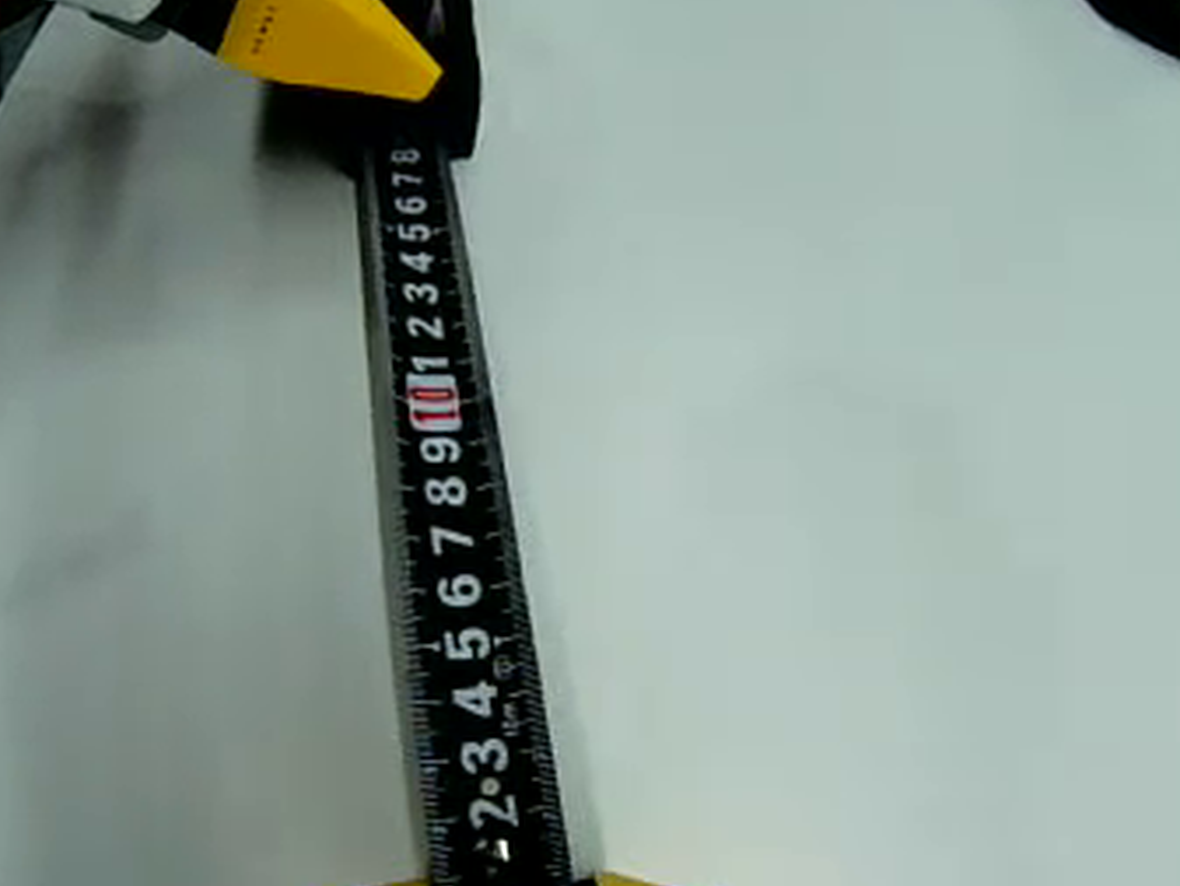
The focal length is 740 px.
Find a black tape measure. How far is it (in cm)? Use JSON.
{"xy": [498, 866], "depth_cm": 10.5}
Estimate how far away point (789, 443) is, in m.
0.15
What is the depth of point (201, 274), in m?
0.18
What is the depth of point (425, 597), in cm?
12.3
